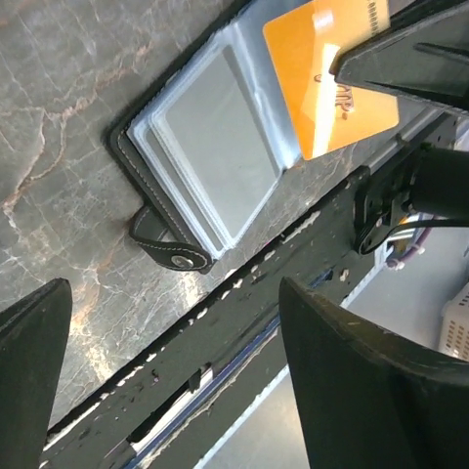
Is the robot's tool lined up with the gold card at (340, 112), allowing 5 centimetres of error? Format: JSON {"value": false}
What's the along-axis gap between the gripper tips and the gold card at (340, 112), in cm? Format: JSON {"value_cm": 10.6}
